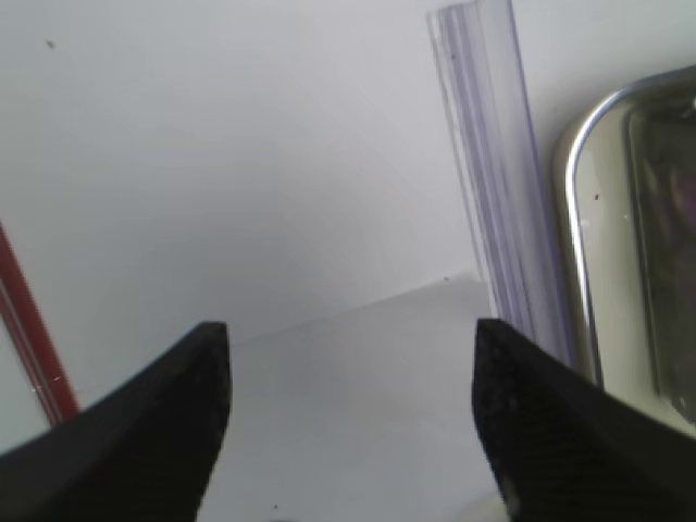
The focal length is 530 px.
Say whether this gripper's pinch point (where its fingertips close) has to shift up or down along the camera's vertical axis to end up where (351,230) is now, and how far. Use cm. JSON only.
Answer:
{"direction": "up", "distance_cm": 3.0}

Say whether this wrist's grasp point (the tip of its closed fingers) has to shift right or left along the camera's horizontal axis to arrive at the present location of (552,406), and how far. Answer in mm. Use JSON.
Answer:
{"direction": "right", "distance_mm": 29}

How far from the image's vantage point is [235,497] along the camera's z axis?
207 millimetres

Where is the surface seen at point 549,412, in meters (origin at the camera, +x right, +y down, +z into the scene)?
(0.030, 0.027, 0.081)

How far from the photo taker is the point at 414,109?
18.1 centimetres

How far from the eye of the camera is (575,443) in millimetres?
72

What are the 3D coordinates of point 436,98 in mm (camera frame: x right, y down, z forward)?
(30, -47, 181)

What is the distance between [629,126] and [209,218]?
0.488ft

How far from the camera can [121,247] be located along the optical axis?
179mm

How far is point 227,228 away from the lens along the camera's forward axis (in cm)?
18.2

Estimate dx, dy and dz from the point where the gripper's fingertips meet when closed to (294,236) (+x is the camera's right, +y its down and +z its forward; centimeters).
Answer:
(-2.0, -2.8, 6.4)

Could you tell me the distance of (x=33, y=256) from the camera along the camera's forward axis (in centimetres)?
17.6

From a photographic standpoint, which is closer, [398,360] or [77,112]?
[77,112]

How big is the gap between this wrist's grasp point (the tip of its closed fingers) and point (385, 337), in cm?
7.9

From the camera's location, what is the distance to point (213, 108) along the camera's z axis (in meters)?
0.17

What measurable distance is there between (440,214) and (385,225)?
0.02 metres

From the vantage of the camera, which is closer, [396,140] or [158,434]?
[158,434]

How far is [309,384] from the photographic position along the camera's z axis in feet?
0.65

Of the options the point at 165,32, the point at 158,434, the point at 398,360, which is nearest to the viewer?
the point at 158,434

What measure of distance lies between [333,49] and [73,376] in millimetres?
143

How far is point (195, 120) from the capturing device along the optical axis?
6.80 inches

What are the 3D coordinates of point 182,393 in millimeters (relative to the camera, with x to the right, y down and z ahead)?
(-28, 27, 91)

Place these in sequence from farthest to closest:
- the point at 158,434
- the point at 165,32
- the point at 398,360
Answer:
the point at 398,360, the point at 165,32, the point at 158,434

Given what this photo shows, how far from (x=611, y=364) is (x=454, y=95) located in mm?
124

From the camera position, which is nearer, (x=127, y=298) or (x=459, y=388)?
(x=127, y=298)

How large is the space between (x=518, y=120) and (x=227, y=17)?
102 millimetres

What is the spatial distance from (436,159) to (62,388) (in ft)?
0.50
